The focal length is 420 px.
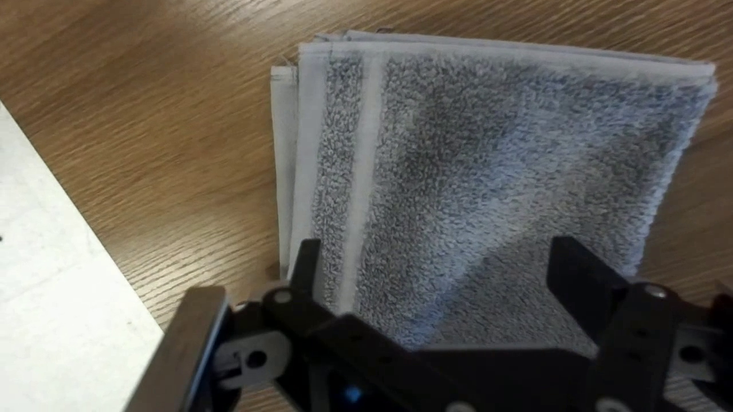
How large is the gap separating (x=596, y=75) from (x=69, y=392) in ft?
1.298

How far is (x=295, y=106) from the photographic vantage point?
0.214 m

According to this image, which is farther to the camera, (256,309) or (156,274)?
(156,274)

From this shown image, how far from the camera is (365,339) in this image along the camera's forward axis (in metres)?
0.089

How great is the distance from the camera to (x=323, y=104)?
205 mm

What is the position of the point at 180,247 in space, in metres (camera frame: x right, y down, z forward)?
(-0.114, 0.024, 0.256)

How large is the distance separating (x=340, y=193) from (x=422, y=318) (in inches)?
3.51

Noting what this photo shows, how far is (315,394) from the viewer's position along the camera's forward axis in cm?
9.7

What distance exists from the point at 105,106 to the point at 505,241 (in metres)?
0.230

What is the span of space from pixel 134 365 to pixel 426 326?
0.207 metres

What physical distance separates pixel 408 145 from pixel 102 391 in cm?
28.7

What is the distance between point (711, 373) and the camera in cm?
11.3

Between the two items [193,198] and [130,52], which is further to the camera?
[193,198]

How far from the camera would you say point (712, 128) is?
196 mm

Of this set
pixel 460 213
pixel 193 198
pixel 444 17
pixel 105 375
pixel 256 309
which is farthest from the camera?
pixel 105 375

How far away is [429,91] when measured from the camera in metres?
0.196

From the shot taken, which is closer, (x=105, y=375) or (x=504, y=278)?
(x=504, y=278)

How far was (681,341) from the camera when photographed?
113 millimetres

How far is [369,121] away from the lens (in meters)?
0.205

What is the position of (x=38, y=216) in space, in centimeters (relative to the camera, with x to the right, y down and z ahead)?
(-20.4, 0.6, 26.1)

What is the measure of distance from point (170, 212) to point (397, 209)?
13.5 centimetres

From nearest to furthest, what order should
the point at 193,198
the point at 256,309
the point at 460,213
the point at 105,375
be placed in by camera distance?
the point at 256,309 < the point at 460,213 < the point at 193,198 < the point at 105,375

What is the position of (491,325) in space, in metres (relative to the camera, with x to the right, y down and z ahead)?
(0.072, 0.068, 0.242)
